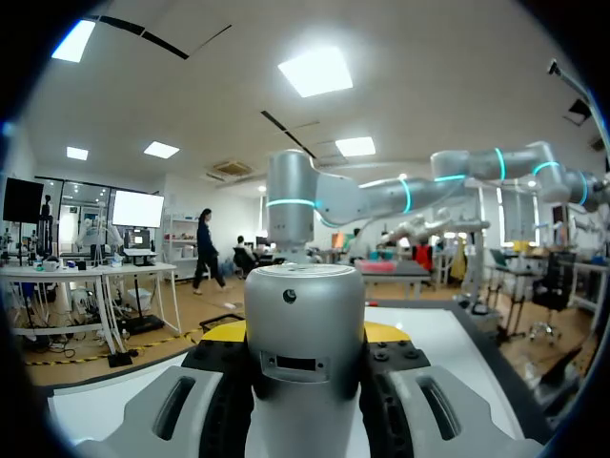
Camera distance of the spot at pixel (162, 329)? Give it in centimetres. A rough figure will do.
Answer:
163 centimetres or so.
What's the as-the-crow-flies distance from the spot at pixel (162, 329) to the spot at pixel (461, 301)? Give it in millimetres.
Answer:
About 3429 millimetres apart.
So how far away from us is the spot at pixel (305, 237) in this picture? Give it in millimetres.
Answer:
384 millimetres.
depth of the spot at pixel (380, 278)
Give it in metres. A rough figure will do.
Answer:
The camera is 1.51 metres from the spot at pixel (380, 278).
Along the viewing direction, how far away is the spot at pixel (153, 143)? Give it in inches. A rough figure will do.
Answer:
It's about 94 inches away.
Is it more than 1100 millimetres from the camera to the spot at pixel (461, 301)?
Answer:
yes
